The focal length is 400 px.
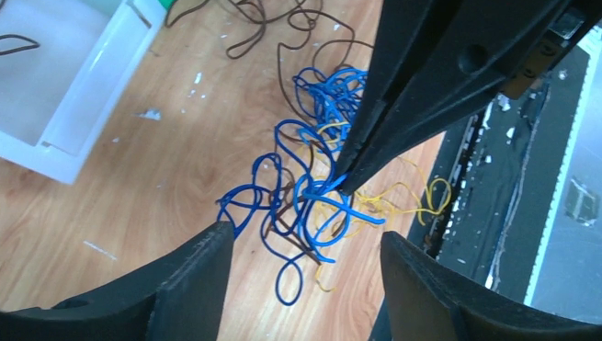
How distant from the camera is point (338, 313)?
1.012 ft

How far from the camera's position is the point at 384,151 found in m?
0.157

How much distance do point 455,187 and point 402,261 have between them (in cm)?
28.0

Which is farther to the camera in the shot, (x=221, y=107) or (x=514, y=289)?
(x=514, y=289)

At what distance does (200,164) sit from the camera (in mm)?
279

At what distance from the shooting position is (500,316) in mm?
70

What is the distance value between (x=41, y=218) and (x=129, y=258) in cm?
5.6

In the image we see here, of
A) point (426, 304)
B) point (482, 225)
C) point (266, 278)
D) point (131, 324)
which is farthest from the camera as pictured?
point (482, 225)

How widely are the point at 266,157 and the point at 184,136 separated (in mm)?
60

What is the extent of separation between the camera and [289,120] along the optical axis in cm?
30.8

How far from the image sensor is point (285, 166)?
11.95 inches

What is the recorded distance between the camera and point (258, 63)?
0.303m

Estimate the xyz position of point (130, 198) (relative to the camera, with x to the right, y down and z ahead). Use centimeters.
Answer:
(-11.1, 1.9, 25.9)

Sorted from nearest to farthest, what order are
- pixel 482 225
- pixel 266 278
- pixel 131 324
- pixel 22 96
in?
pixel 131 324 < pixel 22 96 < pixel 266 278 < pixel 482 225

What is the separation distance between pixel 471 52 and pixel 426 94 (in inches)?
0.76

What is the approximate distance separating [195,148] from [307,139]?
86 millimetres

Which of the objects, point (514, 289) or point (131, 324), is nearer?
point (131, 324)

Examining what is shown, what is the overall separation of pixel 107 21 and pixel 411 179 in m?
0.261

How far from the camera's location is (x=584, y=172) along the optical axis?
441 millimetres

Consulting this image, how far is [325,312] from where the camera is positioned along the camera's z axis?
30.4 centimetres

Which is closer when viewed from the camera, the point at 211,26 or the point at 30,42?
the point at 30,42

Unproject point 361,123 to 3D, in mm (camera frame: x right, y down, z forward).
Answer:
(23, -18, 154)

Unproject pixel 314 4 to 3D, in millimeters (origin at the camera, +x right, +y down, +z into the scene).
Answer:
(11, -135, 328)
